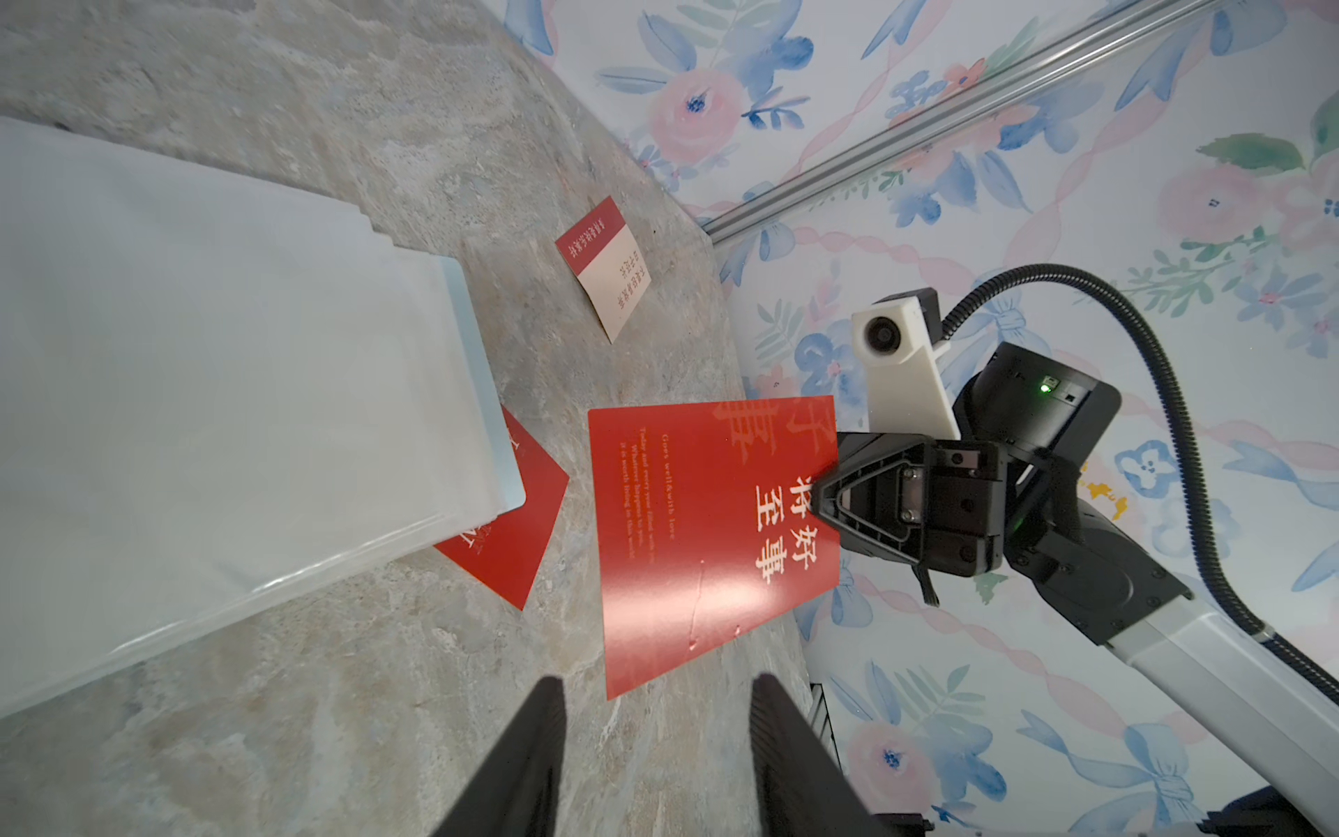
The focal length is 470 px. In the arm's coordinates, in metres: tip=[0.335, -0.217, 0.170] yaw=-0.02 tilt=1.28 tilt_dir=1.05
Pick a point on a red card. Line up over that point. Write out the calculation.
Red card: at (718, 550)
Where the gripper would land: (287, 705)
Gap right in the picture ~ 0.083 m
Gap up in the picture ~ 0.052 m
Picture right, in the arm's axes = (cos(yaw), sin(yaw)) = (cos(-0.02), sin(-0.02)) = (1.000, -0.020)
Picture up, in the arm's axes = (-sin(yaw), cos(yaw)) = (0.020, 1.000)
Move = gap right * picture right + gap up * picture up = 0.083 * (1.000, -0.020) + 0.052 * (0.020, 1.000) = (0.084, 0.050) m
New position = tip + move = (0.335, -0.217) + (0.084, 0.050) = (0.419, -0.167) m
Distance to move = sqrt(0.084**2 + 0.050**2) = 0.098 m
Lined up to begin with (within 0.02 m)? 0.098 >= 0.02, so no
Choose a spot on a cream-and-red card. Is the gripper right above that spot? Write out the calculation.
Cream-and-red card: at (602, 254)
Where the gripper would land: (287, 705)
Gap right in the picture ~ 0.135 m
Gap up in the picture ~ 0.349 m
Picture right, in the arm's axes = (cos(yaw), sin(yaw)) = (cos(-0.02), sin(-0.02)) = (1.000, -0.020)
Picture up, in the arm's axes = (-sin(yaw), cos(yaw)) = (0.020, 1.000)
Move = gap right * picture right + gap up * picture up = 0.135 * (1.000, -0.020) + 0.349 * (0.020, 1.000) = (0.142, 0.346) m
New position = tip + move = (0.335, -0.217) + (0.142, 0.346) = (0.477, 0.129) m
Distance to move = sqrt(0.142**2 + 0.346**2) = 0.374 m
Lined up (within 0.02 m)? 0.374 >= 0.02, so no
